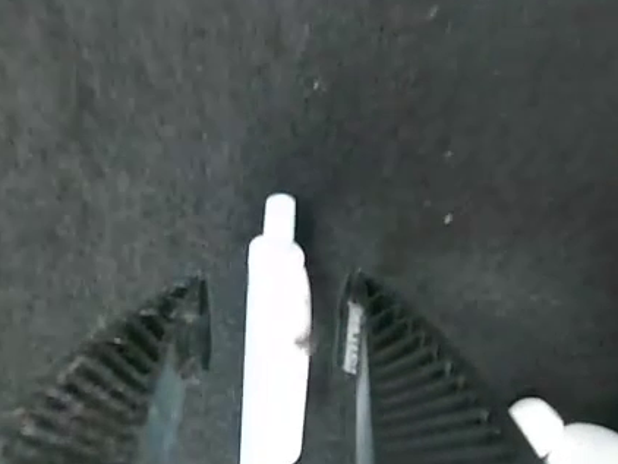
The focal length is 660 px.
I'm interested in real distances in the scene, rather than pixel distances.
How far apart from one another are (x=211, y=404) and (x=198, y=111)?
0.070 m

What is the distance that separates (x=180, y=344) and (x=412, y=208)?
0.053 metres

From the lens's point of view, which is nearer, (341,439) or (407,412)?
(407,412)

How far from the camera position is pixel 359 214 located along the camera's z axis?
0.136 m

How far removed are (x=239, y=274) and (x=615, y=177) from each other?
77 millimetres

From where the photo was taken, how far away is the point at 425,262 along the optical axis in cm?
14.1

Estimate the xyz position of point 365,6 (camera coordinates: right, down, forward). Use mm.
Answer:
(10, -40, 119)

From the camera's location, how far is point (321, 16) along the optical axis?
0.119 m

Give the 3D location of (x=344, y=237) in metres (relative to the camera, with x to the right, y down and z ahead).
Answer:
(0.007, 0.001, 0.138)

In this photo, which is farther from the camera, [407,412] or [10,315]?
[10,315]

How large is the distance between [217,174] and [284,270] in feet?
0.079

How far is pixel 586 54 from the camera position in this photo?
0.123m

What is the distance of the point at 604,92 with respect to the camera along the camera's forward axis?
0.126 meters

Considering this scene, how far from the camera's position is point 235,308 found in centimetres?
14.5

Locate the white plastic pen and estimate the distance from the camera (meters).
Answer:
(277,349), 0.127 meters

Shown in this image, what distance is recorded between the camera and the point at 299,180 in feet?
0.435

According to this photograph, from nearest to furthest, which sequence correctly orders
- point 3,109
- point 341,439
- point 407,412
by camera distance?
point 407,412 < point 3,109 < point 341,439

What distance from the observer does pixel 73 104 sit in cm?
12.5
